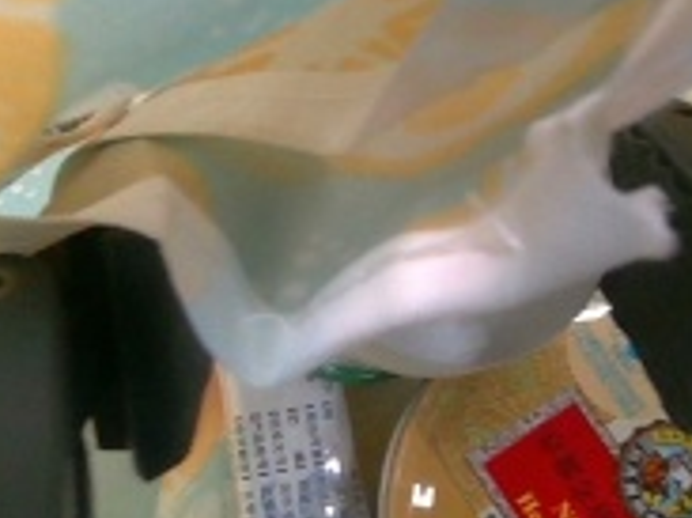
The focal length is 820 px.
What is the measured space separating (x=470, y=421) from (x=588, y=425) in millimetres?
18

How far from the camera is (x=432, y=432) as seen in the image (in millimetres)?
131

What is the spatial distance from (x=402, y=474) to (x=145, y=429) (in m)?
0.055

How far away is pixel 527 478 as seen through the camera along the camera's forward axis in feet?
0.418

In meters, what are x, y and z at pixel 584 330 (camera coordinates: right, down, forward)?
(0.039, 0.012, 0.135)

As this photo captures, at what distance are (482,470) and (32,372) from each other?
84 mm

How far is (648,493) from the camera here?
126mm

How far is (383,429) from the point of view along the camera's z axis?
143 millimetres

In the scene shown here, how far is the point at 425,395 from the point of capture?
134 millimetres

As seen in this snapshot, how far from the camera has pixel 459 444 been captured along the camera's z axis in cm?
13.0

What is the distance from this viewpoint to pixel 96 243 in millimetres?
80

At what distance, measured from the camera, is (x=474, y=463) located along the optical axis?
0.422 feet

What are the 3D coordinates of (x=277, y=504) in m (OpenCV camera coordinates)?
(-0.011, 0.039, 0.132)
